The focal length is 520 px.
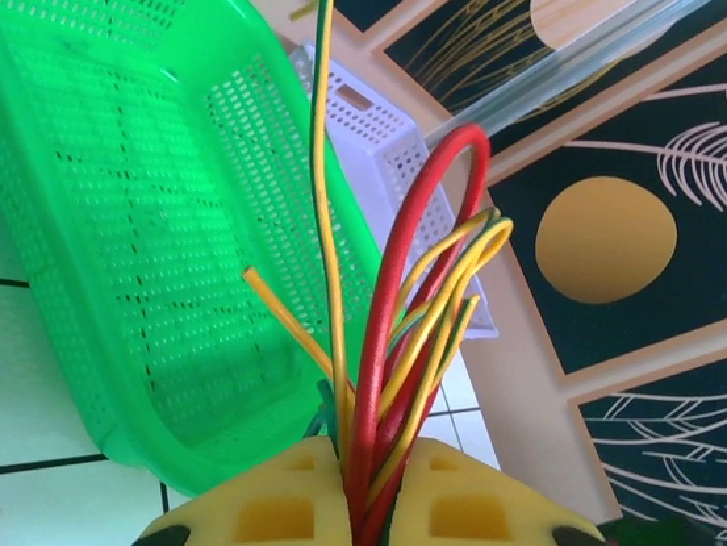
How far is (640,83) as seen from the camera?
0.715m

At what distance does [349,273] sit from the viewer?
433mm

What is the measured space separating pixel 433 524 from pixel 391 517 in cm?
1.1

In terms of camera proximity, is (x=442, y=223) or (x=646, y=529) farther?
(x=442, y=223)

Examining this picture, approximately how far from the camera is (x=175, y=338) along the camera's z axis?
353 mm

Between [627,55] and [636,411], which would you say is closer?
[636,411]

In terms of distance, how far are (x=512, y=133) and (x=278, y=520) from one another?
821 millimetres

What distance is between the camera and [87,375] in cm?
25.9

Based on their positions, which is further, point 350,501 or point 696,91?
point 696,91

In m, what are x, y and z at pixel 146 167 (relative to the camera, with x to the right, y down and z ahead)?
(-0.167, -0.081, 0.400)

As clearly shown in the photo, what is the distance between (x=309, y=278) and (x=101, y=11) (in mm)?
258

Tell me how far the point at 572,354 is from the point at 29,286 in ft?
2.108

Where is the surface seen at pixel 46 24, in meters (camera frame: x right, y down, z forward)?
(-0.227, -0.178, 0.370)

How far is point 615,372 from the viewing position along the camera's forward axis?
676 millimetres

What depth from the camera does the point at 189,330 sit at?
36.6 centimetres

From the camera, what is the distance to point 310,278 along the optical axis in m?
0.446

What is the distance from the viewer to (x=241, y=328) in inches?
16.09

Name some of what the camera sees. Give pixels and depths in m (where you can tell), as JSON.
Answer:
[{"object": "green basket", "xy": [117, 223], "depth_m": 0.357}, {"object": "cables", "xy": [398, 329]}]
